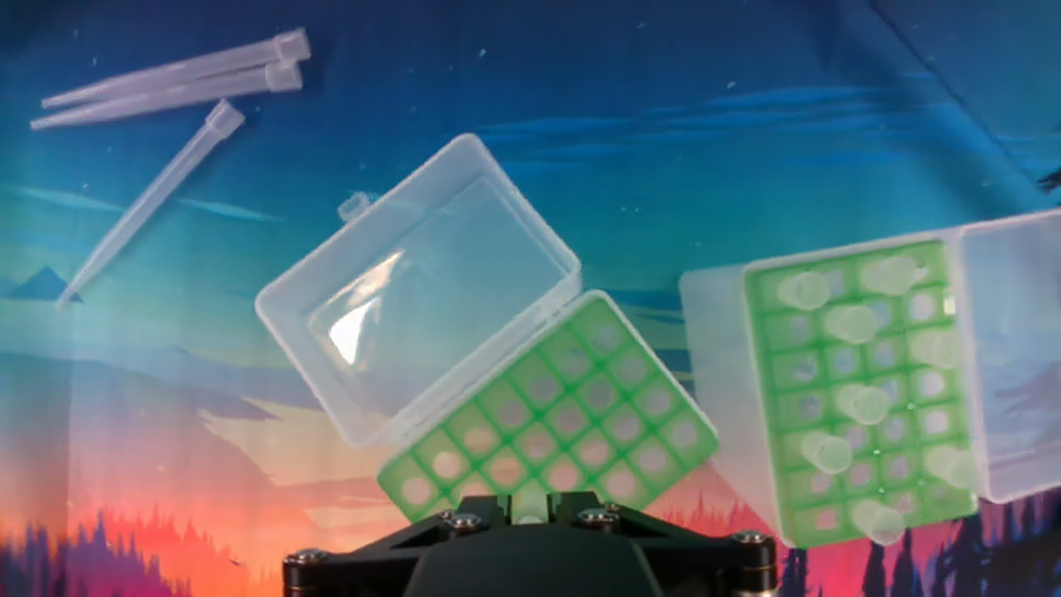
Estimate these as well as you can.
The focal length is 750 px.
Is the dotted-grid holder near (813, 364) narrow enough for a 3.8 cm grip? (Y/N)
N
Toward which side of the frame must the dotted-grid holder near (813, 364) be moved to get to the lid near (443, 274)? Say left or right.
Left
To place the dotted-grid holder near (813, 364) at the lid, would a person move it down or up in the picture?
Up
